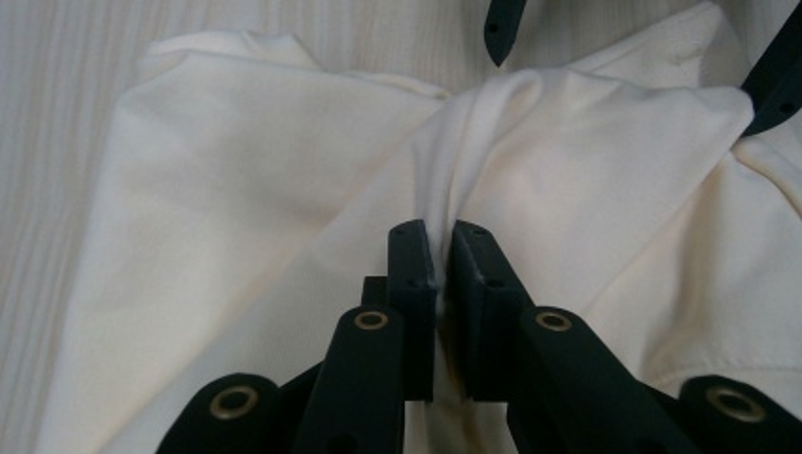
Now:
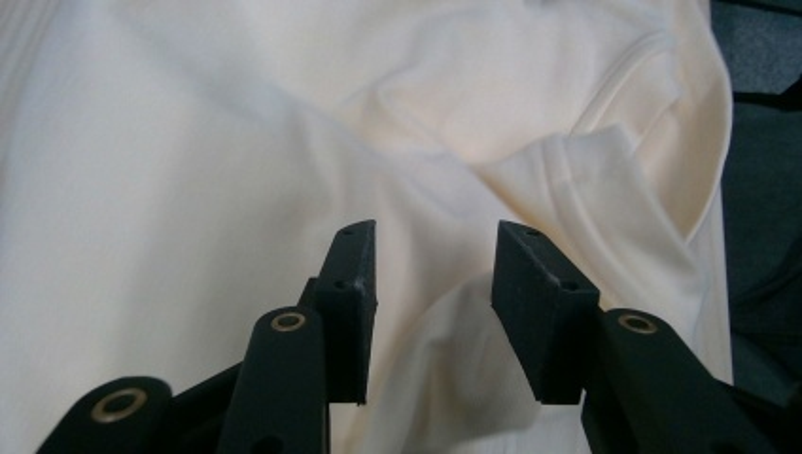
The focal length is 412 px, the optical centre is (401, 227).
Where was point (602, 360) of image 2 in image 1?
on the gripper
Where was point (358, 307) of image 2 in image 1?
on the gripper
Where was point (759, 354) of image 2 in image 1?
out of view
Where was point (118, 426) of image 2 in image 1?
on the gripper
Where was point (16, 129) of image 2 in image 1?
out of view
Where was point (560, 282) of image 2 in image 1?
on the gripper
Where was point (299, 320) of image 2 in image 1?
on the gripper
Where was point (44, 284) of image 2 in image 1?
out of view
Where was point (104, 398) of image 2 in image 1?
on the gripper
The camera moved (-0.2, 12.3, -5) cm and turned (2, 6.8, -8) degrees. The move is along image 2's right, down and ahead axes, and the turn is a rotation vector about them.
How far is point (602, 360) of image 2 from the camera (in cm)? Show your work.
In image 1: it moves with the camera, so can't triangulate
Estimated depth ≈ 7.2 cm
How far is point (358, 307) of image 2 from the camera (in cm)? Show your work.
In image 1: it moves with the camera, so can't triangulate
Estimated depth ≈ 8.1 cm
